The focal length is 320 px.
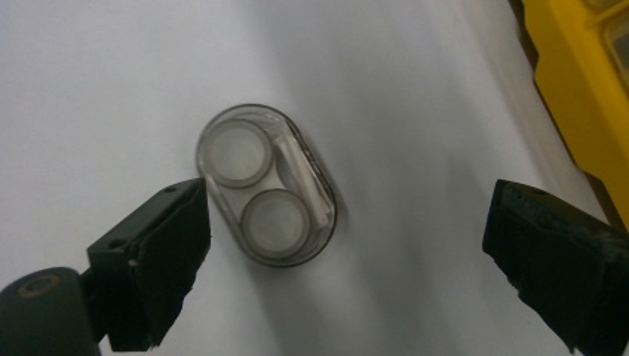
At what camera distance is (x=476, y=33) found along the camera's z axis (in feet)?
0.520

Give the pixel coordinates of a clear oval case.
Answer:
(266, 184)

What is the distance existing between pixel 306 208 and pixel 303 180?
0.011 metres

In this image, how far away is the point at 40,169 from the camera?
125 mm

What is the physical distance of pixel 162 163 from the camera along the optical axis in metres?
0.131

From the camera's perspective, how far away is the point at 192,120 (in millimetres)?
135

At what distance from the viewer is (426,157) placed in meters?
0.148

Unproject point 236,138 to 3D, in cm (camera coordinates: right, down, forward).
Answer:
(-2.9, -1.4, 11.9)

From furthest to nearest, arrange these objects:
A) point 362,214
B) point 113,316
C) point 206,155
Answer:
1. point 362,214
2. point 206,155
3. point 113,316

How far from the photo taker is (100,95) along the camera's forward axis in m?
0.131

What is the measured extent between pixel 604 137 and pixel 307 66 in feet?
0.432

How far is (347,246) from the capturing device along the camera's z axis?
0.138 metres

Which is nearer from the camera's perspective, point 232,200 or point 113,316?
point 113,316

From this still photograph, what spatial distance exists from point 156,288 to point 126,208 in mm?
76

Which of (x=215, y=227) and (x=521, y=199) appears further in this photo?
(x=215, y=227)

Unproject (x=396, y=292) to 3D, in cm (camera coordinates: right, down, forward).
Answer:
(3.6, 5.0, 13.9)

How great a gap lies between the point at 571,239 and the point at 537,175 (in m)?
0.107

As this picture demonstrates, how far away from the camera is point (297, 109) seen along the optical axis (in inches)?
5.58
